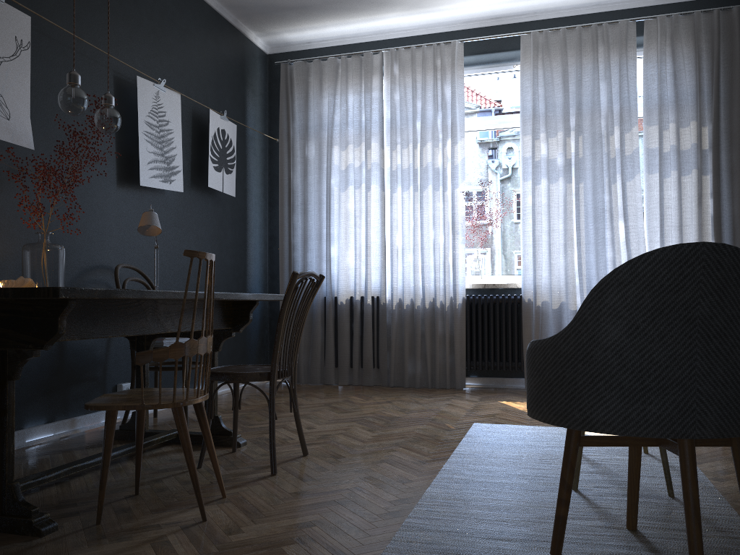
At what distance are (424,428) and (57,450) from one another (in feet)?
5.98

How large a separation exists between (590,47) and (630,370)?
404cm

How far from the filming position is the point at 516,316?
498cm

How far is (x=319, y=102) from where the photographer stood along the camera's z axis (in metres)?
5.46

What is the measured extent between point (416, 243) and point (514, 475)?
9.45 feet

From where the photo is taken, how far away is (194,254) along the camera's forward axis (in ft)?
6.72

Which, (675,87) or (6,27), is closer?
(6,27)

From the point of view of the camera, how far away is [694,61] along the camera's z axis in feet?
15.3

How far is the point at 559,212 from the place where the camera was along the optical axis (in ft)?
16.0

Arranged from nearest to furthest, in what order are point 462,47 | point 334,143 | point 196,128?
point 196,128 → point 462,47 → point 334,143

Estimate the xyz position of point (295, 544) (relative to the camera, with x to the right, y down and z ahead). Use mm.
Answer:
(-210, 721, 1800)

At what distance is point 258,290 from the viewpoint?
18.3 feet

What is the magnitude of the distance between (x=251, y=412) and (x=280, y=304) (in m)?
1.60

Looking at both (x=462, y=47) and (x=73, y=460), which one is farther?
(x=462, y=47)

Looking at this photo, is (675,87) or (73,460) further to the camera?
(675,87)

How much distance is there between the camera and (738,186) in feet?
14.8

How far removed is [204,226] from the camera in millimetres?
4742

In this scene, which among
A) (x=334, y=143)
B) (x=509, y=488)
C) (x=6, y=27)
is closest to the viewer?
(x=509, y=488)

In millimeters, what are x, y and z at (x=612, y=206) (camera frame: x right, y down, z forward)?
(1784, -599, 4716)

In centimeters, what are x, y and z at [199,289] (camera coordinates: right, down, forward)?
(-124, 1, 466)

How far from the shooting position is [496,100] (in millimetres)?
5427

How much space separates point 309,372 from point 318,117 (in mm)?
2170

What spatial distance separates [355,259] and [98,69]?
2427 millimetres
